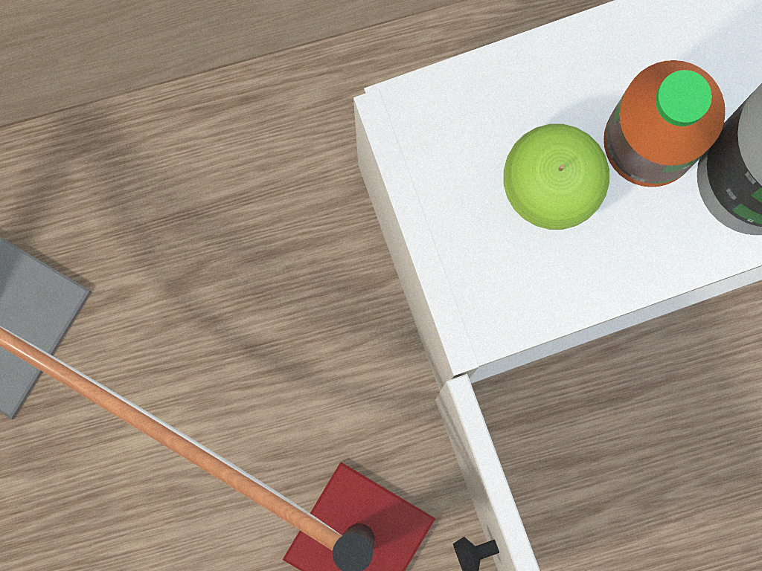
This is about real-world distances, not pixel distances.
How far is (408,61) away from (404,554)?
0.38m

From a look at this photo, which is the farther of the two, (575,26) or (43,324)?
(43,324)

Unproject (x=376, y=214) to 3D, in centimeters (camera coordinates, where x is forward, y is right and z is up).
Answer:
(155.3, -0.3, 5.4)

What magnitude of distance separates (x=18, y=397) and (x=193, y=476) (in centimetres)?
14.4

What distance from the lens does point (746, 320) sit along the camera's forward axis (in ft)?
5.12

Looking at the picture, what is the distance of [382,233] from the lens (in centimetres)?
156.4

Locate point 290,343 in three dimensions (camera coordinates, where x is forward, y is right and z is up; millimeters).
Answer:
(1558, -69, -44)

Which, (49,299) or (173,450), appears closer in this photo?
(173,450)

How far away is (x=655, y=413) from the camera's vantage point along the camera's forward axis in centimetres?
155.3

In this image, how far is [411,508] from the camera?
1.53m

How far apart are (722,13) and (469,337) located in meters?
0.26

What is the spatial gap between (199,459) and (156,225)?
35.7 centimetres

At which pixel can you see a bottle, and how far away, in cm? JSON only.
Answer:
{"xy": [664, 123], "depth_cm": 117.2}

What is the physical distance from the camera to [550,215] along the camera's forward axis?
1.25 metres

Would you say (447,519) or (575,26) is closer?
(575,26)

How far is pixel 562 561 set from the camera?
154.2 centimetres

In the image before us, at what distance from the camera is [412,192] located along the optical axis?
50.99 inches

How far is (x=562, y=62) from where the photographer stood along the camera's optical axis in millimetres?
1304
